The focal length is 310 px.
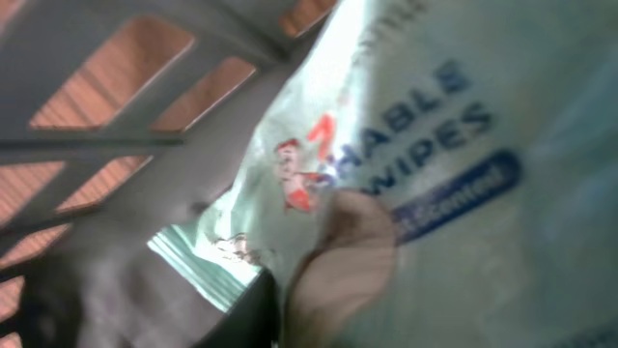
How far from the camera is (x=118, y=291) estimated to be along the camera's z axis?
12.1 centimetres

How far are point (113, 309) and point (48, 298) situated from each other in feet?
0.07

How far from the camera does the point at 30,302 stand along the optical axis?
110 millimetres

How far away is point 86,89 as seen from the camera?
0.13m

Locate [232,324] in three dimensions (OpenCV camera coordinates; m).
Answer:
(-0.016, 0.030, 0.062)

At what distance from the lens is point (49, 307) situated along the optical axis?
0.11 m

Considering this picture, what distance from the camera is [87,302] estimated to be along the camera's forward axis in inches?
4.69

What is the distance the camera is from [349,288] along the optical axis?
72 mm

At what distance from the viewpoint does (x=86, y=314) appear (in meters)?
0.12

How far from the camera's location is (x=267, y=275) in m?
0.09

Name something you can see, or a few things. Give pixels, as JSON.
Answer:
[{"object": "wipes pack", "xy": [444, 145]}]

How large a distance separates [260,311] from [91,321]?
0.09 m

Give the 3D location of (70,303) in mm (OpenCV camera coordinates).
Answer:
(-91, 48, 117)
